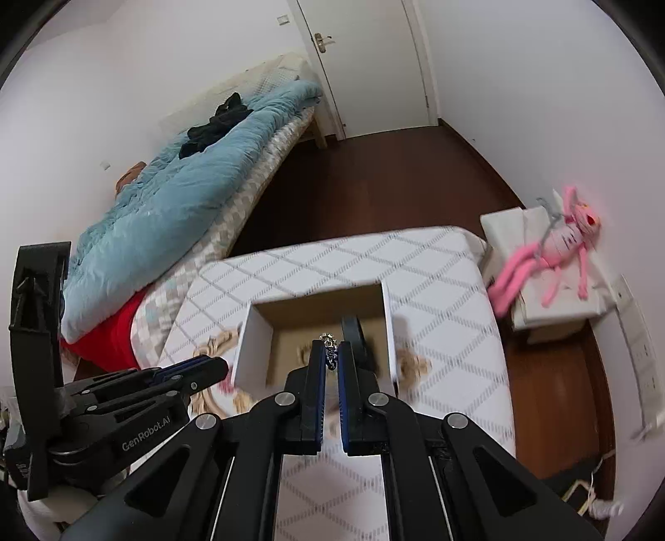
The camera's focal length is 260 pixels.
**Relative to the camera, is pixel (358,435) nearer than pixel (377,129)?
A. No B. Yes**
B

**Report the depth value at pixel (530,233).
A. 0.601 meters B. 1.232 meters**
A

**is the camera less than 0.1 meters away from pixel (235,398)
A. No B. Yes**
A

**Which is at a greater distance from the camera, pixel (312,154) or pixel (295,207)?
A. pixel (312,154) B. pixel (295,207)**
A

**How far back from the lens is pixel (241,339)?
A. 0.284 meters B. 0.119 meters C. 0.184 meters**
A

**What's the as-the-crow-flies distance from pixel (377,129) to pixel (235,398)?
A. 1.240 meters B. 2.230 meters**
B

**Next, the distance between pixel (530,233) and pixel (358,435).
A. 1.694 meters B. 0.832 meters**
B

